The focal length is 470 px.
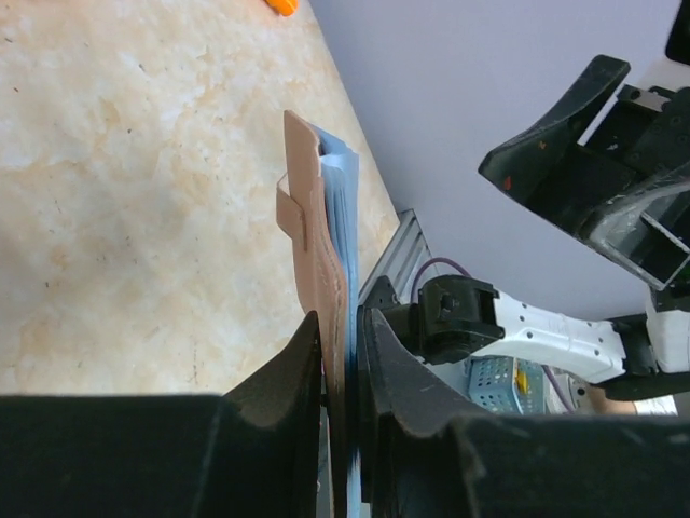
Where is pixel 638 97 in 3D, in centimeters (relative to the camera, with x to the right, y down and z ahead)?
(17.5, -9.6, 27.5)

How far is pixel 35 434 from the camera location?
32 millimetres

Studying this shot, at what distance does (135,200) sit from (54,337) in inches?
4.27

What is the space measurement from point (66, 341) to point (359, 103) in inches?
23.33

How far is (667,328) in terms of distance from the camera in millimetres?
452

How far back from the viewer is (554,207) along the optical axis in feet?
0.94

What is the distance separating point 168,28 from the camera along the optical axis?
1.283 feet

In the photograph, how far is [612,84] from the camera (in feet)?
0.88

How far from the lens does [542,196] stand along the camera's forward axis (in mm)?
288

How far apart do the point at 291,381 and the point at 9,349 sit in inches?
8.56

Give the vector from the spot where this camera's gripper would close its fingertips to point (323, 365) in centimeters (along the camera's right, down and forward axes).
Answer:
(-0.6, 0.7, -3.5)

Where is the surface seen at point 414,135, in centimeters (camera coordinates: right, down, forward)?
(11.1, -19.6, 73.9)

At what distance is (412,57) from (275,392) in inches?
27.13

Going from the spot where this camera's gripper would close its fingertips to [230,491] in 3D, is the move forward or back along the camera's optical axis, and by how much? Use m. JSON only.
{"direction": "back", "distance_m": 0.113}

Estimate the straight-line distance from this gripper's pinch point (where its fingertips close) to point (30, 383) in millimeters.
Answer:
193

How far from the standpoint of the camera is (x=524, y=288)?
81.3 cm

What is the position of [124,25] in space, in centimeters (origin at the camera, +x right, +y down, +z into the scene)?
(-16.7, -17.7, 35.0)

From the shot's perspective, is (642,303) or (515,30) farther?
(642,303)

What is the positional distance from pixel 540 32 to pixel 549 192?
1.448 ft

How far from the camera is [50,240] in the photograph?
26.5cm

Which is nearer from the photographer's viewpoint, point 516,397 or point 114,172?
point 114,172

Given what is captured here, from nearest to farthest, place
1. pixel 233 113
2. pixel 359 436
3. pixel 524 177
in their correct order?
1. pixel 359 436
2. pixel 524 177
3. pixel 233 113

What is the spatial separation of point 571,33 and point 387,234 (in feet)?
1.19

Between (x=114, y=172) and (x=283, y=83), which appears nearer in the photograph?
(x=114, y=172)

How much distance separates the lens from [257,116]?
47.5 centimetres

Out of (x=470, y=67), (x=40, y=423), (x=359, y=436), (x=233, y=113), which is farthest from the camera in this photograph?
(x=470, y=67)

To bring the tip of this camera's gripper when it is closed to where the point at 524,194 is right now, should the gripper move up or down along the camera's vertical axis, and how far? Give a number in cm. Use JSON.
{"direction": "up", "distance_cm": 5.8}
